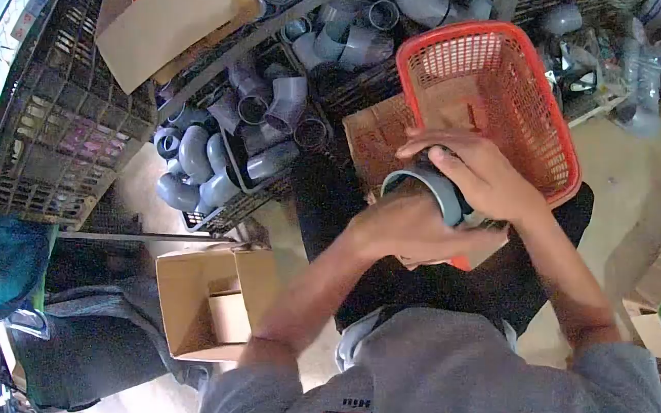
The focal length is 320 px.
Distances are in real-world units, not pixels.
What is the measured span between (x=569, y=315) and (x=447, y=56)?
670 millimetres

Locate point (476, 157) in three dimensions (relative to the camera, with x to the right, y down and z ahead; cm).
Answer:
(15.1, -5.2, 30.3)

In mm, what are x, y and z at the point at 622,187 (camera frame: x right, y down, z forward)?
(1085, -81, 812)

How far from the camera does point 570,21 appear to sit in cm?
75.4

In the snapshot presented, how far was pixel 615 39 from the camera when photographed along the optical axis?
2.356 feet

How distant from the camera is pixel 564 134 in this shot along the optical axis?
1.640ft

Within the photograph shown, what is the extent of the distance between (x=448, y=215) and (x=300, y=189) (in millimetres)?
682

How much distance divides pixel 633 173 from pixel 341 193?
1117 mm

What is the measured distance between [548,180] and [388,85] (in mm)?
509

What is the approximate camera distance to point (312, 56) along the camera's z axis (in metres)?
0.893

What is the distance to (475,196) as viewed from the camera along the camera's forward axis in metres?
0.305

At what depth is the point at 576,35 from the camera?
765mm

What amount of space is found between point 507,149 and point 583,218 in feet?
0.979

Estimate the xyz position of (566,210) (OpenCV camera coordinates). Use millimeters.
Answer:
(491, 8, 530)

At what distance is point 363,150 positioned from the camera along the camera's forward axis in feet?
2.855

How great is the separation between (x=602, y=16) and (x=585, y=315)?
1.218 metres

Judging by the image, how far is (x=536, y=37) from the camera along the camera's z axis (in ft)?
2.602

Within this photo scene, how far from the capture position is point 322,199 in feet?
3.172
